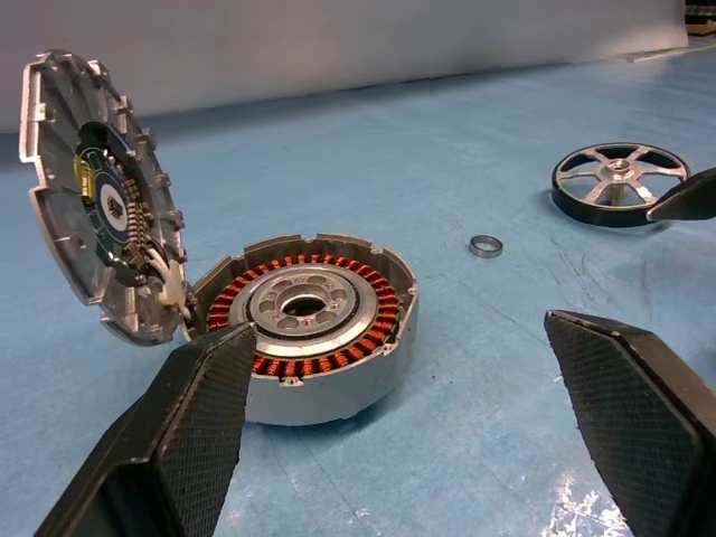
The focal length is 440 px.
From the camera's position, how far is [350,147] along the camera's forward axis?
0.412 m

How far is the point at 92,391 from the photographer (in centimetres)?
16.9

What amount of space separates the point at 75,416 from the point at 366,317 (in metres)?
0.113

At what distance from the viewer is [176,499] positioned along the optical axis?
6.3 centimetres

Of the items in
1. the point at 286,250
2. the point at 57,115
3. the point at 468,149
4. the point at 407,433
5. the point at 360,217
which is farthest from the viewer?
the point at 468,149

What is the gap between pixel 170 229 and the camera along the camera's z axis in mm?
171

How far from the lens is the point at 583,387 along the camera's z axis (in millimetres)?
89

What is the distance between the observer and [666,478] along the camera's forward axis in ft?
0.213

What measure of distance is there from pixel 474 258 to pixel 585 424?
0.175m

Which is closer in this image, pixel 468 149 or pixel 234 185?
pixel 234 185

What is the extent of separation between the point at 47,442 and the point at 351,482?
0.107 metres

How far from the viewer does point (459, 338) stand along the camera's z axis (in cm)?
20.1

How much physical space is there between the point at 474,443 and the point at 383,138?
0.337 meters

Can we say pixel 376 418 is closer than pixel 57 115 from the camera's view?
No

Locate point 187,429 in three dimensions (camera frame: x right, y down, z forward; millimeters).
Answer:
(-26, 24, 67)

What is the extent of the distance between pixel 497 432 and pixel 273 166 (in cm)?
28.7

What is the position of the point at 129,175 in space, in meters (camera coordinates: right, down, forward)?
(-0.080, -0.033, 0.152)

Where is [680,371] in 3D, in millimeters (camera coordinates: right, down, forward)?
(50, 16, 68)

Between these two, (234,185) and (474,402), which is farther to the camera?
(234,185)

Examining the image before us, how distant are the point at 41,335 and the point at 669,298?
1.004 feet

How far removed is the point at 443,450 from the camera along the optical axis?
15.3cm

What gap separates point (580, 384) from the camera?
9.0 centimetres

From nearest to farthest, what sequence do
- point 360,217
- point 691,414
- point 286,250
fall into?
point 691,414 → point 286,250 → point 360,217
